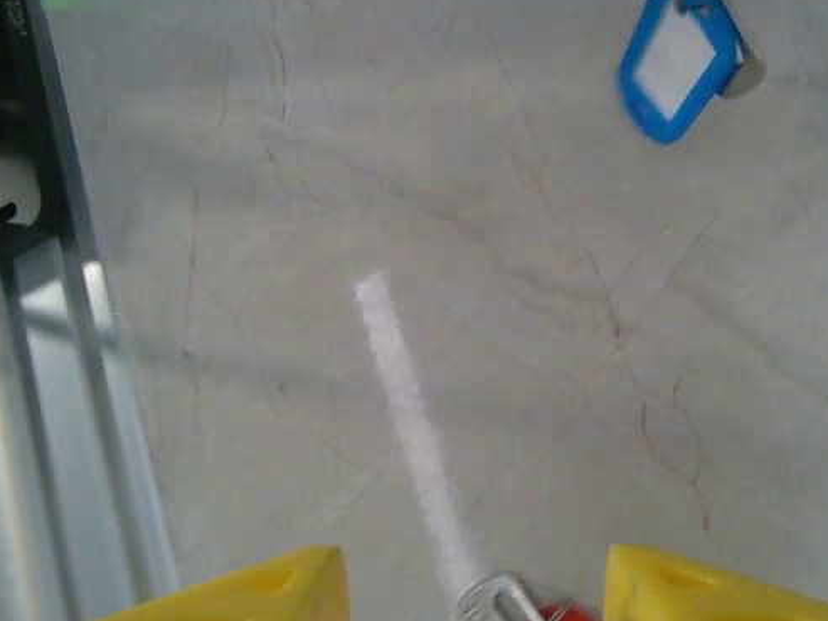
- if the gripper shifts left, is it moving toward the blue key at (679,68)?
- no
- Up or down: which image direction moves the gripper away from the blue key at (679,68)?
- down
